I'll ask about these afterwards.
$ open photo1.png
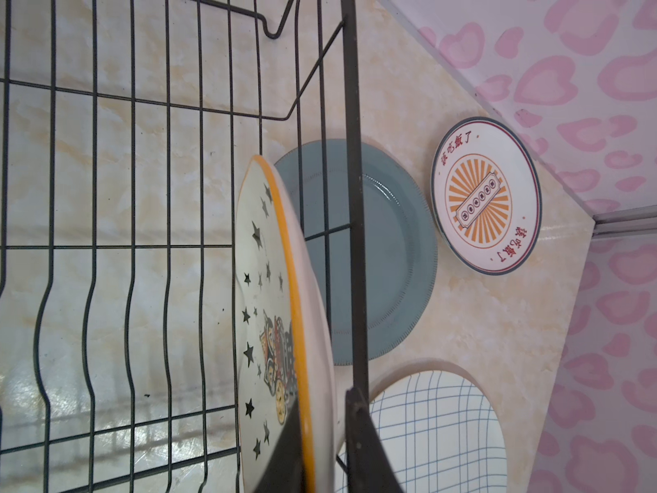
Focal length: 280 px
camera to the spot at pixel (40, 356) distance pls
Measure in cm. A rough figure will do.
21 centimetres

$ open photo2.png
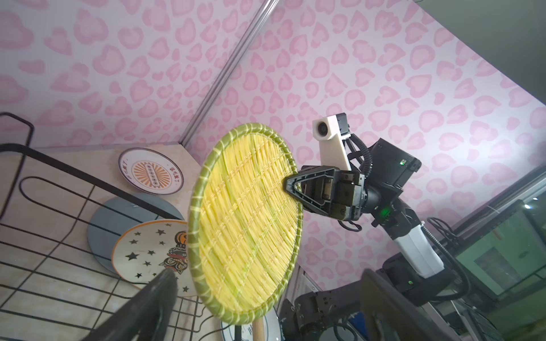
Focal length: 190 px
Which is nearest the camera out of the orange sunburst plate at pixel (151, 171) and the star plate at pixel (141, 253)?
the star plate

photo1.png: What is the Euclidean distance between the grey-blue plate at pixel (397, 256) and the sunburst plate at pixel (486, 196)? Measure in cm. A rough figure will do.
18 centimetres

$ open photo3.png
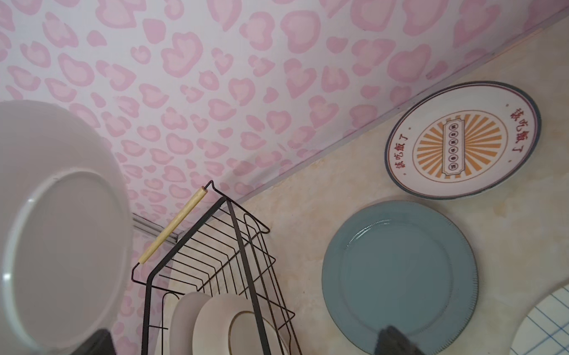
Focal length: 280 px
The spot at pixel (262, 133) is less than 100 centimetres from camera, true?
yes

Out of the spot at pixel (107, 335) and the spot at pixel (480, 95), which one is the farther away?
the spot at pixel (480, 95)

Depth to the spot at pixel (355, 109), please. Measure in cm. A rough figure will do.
64 centimetres

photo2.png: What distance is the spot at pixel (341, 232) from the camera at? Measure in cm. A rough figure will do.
79 centimetres

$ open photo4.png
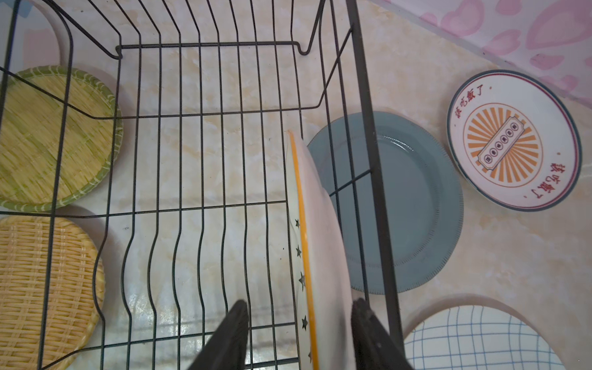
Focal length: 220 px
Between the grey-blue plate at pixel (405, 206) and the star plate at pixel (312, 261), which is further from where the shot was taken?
the grey-blue plate

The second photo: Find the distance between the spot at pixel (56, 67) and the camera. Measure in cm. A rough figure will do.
40 centimetres

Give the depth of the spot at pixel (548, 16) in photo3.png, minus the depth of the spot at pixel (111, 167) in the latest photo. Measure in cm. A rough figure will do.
25 centimetres

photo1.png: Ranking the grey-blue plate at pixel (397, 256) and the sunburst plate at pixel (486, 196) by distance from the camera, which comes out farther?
the sunburst plate

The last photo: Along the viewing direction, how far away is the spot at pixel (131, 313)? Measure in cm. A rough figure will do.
26 centimetres

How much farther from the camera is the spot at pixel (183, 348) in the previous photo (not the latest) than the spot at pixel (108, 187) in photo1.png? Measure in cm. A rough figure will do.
10 centimetres

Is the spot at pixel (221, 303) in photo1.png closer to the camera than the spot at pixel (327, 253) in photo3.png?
yes

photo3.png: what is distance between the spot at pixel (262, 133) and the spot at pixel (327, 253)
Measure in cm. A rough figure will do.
30 centimetres

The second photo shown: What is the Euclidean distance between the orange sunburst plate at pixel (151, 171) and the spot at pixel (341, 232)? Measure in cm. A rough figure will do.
75 centimetres

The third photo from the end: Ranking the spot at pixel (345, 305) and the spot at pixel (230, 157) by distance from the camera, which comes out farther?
the spot at pixel (345, 305)

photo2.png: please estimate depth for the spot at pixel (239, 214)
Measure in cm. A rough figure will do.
19 centimetres

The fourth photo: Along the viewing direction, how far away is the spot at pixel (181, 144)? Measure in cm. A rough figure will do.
30 centimetres

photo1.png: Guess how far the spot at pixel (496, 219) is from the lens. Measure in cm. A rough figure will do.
40 centimetres

